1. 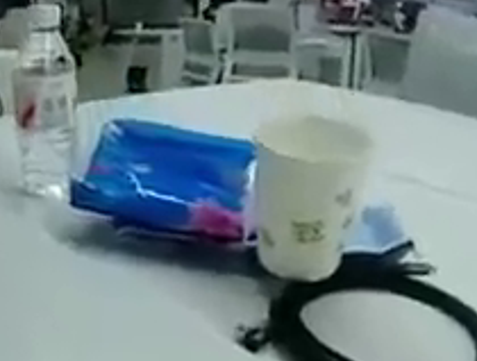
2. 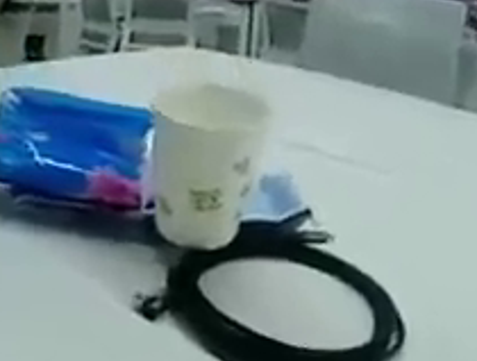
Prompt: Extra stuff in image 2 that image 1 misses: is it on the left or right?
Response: Right.

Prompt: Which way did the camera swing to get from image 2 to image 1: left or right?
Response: Left.

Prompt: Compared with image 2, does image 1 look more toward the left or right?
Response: Left.

